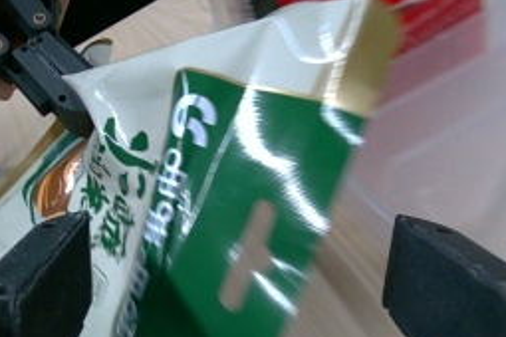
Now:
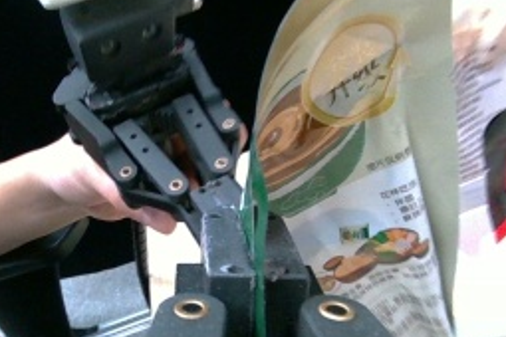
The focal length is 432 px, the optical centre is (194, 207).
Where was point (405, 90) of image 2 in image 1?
out of view
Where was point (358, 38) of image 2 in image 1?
out of view
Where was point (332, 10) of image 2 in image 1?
out of view
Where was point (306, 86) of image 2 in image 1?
out of view
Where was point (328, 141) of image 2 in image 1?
out of view
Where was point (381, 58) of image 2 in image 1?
out of view
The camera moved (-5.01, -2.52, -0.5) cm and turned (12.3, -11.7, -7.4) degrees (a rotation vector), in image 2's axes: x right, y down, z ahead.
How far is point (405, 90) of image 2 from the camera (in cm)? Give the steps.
Same point in image 1: out of view, so can't triangulate
Estimated depth ≈ 12.7 cm
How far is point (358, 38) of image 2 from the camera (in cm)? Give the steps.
Same point in image 1: out of view, so can't triangulate
Estimated depth ≈ 10.8 cm
